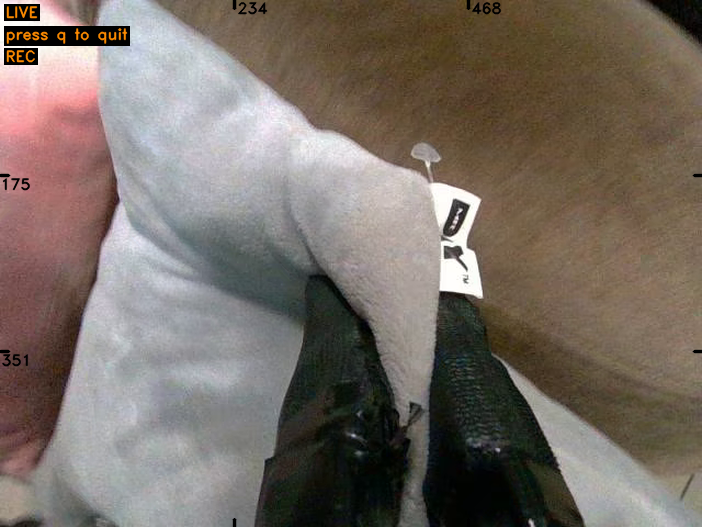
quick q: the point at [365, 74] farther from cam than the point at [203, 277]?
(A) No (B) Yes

(B)

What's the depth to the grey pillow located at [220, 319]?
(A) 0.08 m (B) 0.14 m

(B)

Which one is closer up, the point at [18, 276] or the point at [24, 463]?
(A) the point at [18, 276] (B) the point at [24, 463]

(A)

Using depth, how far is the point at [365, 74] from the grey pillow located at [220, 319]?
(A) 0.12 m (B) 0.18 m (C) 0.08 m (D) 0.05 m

(A)

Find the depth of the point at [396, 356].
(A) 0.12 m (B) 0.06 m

(B)

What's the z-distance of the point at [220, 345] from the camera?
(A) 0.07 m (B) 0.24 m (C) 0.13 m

(C)

